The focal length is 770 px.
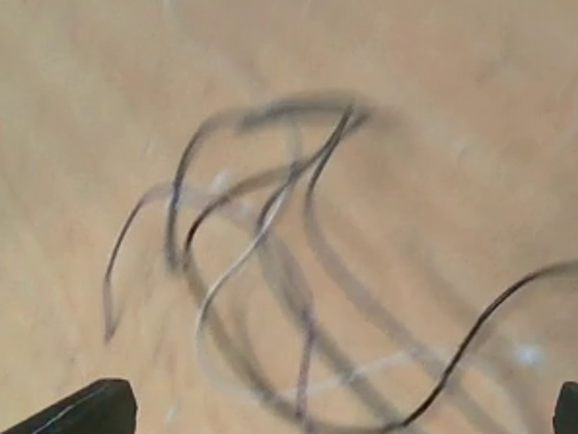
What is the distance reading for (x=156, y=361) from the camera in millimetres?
376

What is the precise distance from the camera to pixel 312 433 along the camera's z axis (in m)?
0.328

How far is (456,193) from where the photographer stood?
35.1 cm

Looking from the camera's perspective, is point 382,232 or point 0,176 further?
point 0,176

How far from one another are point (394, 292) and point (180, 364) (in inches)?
4.33

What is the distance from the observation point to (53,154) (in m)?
0.465

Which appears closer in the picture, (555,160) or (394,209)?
(555,160)

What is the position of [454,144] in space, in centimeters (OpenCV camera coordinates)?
(7.9, -3.4, 36.3)

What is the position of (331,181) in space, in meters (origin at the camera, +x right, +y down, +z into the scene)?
(0.022, -0.017, 0.381)

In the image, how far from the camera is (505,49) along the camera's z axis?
37.5 cm

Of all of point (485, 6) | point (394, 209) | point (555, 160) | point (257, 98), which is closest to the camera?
point (555, 160)

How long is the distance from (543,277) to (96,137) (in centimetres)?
26.8

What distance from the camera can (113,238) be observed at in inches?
16.54

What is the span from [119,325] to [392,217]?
0.149 meters

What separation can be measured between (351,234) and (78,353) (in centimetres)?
15.3

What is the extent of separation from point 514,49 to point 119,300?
0.234 metres

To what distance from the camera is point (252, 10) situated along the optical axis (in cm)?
45.2

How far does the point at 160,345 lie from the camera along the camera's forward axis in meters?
0.379

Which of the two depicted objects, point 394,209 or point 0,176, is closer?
point 394,209

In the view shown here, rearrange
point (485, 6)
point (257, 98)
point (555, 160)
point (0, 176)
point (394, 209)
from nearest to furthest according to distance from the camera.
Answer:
point (555, 160) < point (394, 209) < point (485, 6) < point (257, 98) < point (0, 176)

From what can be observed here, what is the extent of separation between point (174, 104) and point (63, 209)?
0.085 m

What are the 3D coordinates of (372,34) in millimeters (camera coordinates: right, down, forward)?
(45, -95, 411)

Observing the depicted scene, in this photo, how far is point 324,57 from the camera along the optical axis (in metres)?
0.417
